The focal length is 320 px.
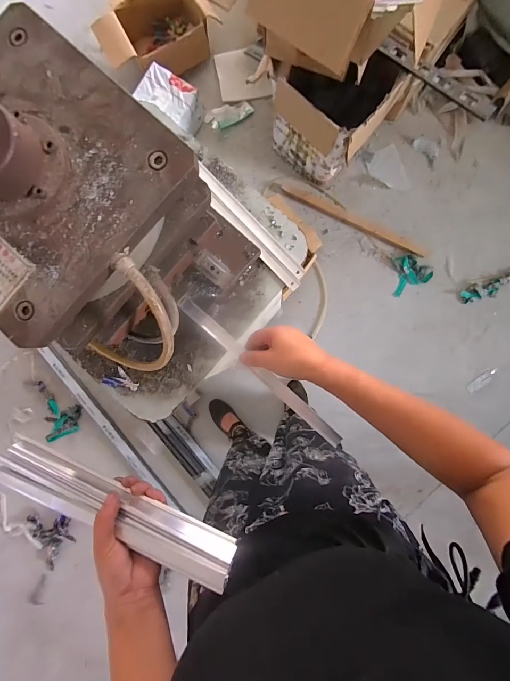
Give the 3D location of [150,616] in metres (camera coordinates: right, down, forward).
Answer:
(-0.114, 0.302, 0.354)

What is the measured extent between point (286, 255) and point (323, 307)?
0.922 meters

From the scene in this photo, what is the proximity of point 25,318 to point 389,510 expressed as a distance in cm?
51.9

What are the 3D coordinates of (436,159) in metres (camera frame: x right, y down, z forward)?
(0.789, -0.787, 1.400)

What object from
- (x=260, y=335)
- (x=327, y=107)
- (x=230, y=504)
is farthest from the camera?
(x=327, y=107)

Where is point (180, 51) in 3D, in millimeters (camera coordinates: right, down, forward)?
(-318, -1229, 1372)

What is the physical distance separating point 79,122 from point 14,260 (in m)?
0.130

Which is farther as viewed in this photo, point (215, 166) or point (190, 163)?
point (215, 166)

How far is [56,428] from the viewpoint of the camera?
55.97 inches

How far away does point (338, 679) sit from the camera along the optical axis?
0.221 meters

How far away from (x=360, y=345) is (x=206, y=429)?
0.768 meters

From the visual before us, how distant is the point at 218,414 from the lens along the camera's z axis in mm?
1368

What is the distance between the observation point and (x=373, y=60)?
41.60 inches

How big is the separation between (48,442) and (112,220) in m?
1.471

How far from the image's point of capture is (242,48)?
4.641 ft

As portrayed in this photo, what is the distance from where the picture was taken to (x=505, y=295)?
1361 millimetres

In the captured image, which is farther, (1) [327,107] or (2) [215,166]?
(1) [327,107]

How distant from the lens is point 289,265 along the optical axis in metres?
0.531

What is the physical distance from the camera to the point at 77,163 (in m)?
0.275

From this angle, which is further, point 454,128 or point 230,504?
point 454,128

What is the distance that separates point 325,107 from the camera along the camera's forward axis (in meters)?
1.175

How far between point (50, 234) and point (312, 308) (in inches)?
48.05

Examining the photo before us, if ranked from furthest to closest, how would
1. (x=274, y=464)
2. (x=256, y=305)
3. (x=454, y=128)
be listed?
(x=454, y=128)
(x=274, y=464)
(x=256, y=305)
